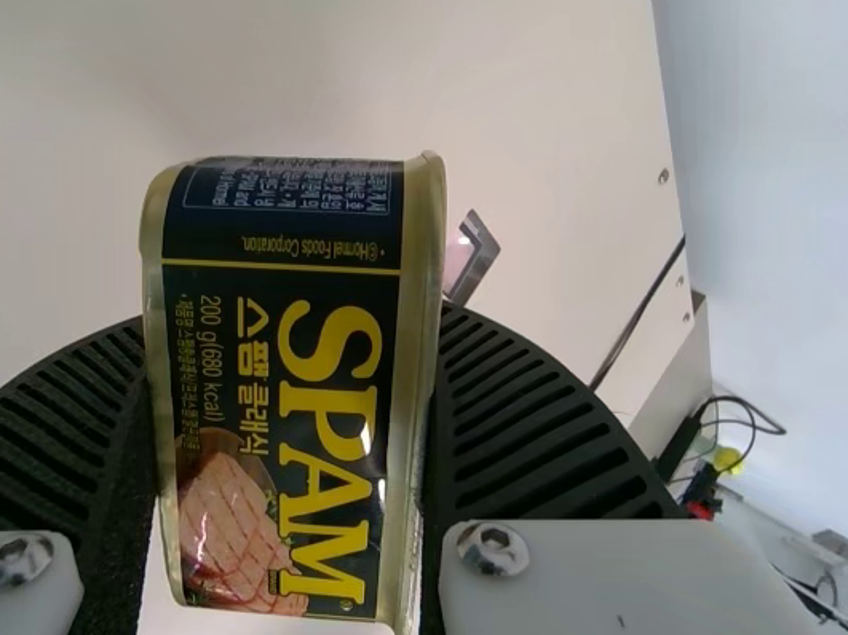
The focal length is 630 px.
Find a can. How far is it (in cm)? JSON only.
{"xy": [293, 272], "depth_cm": 9.8}
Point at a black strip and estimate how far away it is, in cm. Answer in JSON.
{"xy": [644, 305], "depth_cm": 72.0}
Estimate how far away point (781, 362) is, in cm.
96.9
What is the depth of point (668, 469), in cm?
126.8
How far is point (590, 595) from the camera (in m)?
0.062
